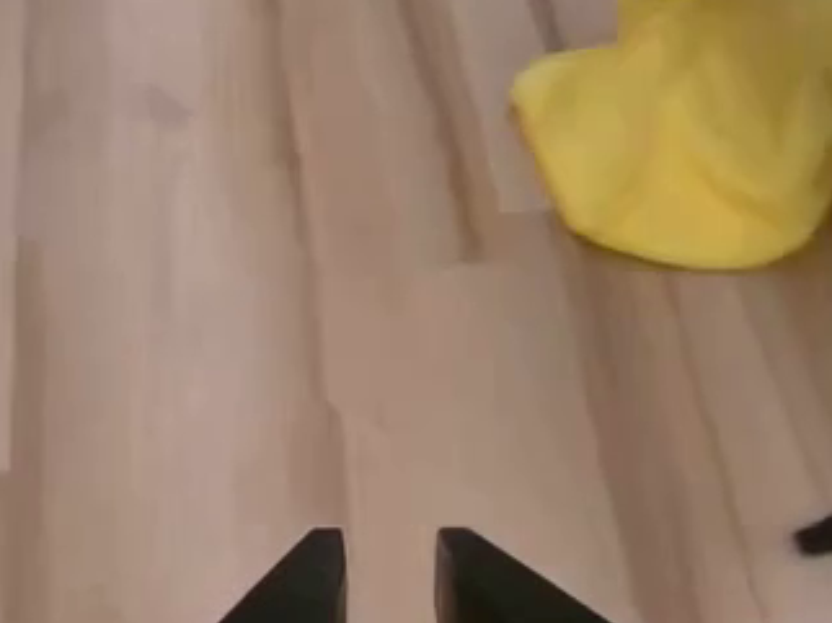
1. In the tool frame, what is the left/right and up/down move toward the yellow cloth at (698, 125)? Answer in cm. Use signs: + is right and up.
[17.3, 4.5]
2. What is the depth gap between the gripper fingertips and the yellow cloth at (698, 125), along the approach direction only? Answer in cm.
33.7
